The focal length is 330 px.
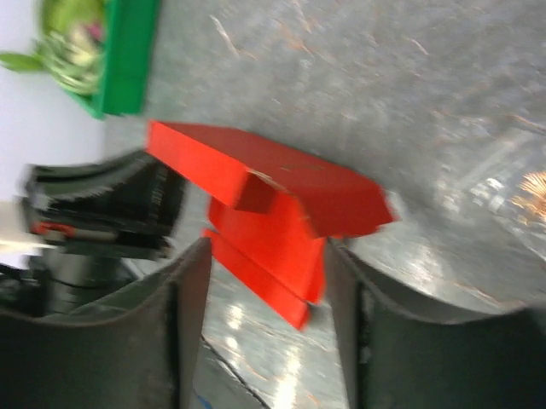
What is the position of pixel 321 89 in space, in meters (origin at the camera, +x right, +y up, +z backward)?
(0.036, 0.084, -0.241)

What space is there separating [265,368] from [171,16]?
1.353 feet

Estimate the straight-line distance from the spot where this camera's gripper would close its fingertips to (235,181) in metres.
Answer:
0.04

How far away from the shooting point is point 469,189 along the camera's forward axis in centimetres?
17.1

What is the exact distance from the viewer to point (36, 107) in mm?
594

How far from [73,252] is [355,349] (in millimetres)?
193

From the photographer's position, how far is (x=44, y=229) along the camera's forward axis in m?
0.20

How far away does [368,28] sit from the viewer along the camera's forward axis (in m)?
0.21

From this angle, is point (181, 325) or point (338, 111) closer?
point (181, 325)

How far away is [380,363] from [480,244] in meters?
0.12

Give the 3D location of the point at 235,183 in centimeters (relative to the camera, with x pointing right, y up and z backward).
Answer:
(-1.8, 1.1, -17.1)

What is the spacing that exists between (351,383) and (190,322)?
5.5 cm

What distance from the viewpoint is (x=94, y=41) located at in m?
0.50

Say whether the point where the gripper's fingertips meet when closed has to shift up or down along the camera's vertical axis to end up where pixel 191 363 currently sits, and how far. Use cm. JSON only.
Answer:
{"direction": "down", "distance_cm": 3.5}

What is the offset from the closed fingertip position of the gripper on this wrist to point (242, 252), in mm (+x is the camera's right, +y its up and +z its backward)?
(-23, -24, -144)

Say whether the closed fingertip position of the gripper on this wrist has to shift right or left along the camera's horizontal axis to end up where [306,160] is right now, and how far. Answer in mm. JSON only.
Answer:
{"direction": "right", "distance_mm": 26}

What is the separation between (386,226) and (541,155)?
8.3 centimetres

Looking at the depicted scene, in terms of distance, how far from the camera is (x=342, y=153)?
228mm

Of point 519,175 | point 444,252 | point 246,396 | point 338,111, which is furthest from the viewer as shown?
point 246,396

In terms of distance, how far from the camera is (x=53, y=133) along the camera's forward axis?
62.3 centimetres

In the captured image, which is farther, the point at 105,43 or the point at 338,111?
the point at 105,43

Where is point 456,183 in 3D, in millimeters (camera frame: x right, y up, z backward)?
(98, 11, -175)

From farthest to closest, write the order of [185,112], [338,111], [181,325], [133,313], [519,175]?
[185,112] → [338,111] → [519,175] → [181,325] → [133,313]

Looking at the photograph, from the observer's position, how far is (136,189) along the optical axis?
0.789 feet

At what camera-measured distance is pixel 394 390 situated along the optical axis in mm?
71

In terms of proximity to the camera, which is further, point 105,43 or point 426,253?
point 105,43

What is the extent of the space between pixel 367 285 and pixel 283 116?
201 mm
